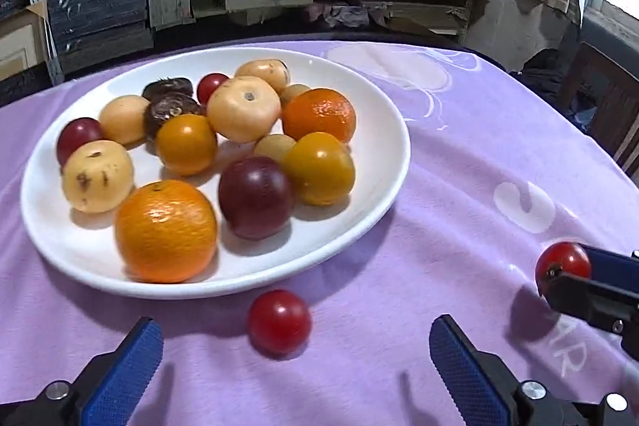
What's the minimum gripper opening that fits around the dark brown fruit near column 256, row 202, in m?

I'd say 0.034 m.

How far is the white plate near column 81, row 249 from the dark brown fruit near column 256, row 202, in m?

Approximately 0.103 m.

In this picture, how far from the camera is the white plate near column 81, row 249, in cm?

I'd estimate 15.9 cm.

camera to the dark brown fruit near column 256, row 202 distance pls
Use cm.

I'd say 15.2 cm.

